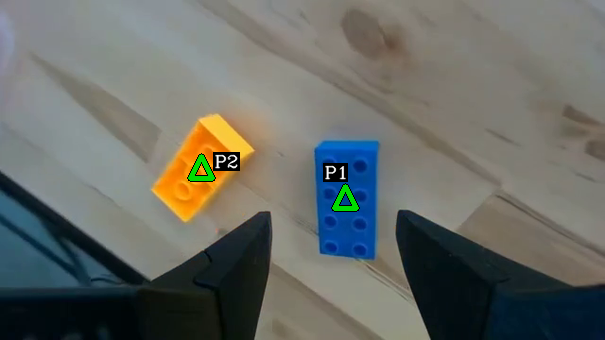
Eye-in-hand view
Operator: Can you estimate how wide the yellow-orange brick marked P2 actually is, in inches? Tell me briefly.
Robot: Around 1.3 inches, I'd say.
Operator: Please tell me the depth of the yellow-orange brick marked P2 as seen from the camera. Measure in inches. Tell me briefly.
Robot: I'd estimate 7.0 inches.
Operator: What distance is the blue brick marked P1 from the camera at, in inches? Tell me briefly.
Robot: Approximately 6.3 inches.
